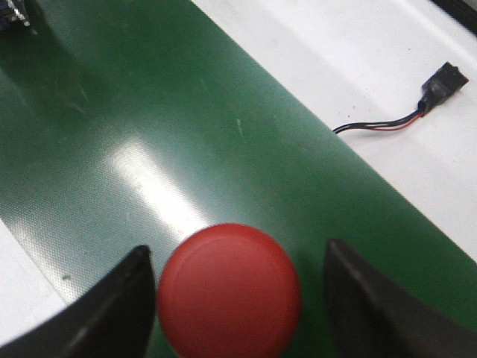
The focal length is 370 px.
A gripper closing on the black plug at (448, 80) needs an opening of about 1.8 centimetres.
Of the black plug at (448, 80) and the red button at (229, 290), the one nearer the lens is the red button.
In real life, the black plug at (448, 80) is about 3.8 centimetres long.
